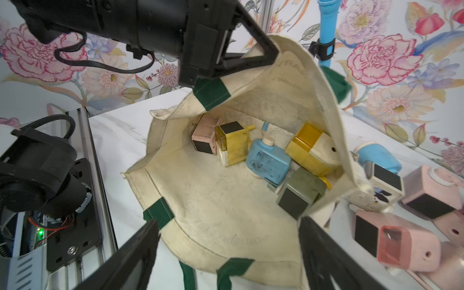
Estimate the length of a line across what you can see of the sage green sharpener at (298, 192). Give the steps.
Physical size ≈ 8.5 cm
Edges: (281, 208), (316, 176)
Size in the image = √((316 − 281)² + (208 − 176)²) = 47 px
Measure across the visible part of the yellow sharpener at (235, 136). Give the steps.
Physical size ≈ 8.6 cm
Edges: (234, 121), (239, 161)
Size in the image = √((239 − 234)² + (161 − 121)²) = 40 px
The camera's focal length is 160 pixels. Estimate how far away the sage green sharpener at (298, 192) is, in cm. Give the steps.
Depth = focal length × physical size ÷ size in the image = 160 × 8.5 ÷ 47 = 28.9 cm
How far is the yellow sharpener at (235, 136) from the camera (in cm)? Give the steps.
Depth = focal length × physical size ÷ size in the image = 160 × 8.6 ÷ 40 = 34.4 cm
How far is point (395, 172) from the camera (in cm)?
31.0
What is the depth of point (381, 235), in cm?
24.6
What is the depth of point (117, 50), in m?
0.498
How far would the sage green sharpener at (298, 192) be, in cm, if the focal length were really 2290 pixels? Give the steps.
Depth = focal length × physical size ÷ size in the image = 2290 × 8.5 ÷ 47 = 414.1 cm
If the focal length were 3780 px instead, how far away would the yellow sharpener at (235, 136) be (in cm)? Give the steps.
Depth = focal length × physical size ÷ size in the image = 3780 × 8.6 ÷ 40 = 812.7 cm
